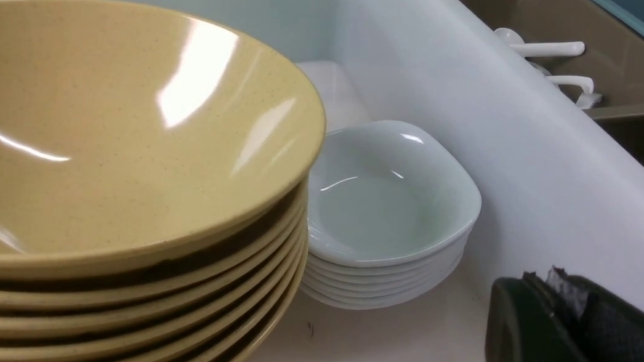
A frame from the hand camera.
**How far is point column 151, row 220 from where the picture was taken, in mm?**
approximately 313 mm

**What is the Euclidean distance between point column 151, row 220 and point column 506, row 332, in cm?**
approximately 24.5 cm

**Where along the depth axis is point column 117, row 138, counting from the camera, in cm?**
approximately 34.4 cm

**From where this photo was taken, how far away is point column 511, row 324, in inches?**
approximately 4.0 in

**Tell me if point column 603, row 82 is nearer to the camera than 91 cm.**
yes

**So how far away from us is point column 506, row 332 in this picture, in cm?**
approximately 10.5 cm

